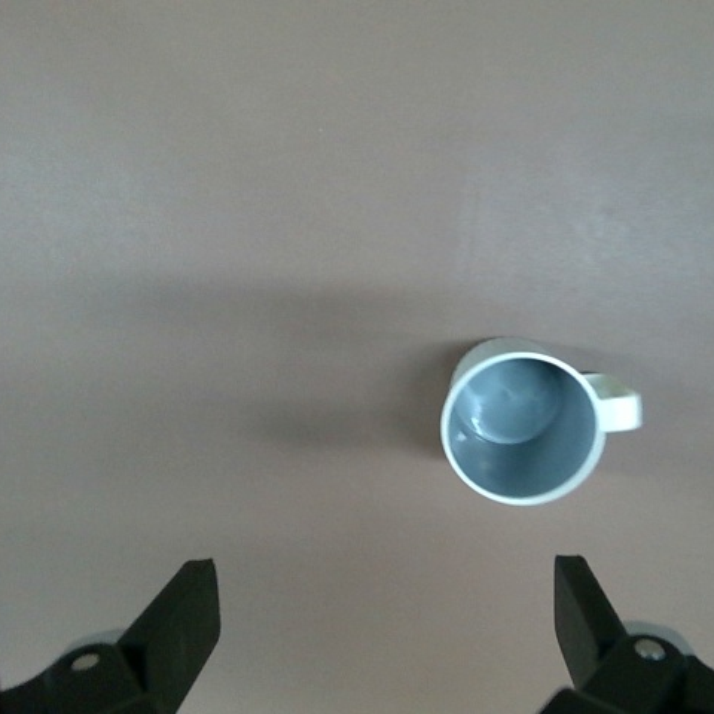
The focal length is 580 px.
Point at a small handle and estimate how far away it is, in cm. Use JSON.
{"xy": [618, 402], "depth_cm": 30.0}
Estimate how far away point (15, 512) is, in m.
0.42
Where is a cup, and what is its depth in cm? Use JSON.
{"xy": [528, 423], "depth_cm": 38.2}
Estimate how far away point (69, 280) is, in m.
0.40
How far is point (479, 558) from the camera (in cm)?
40.8
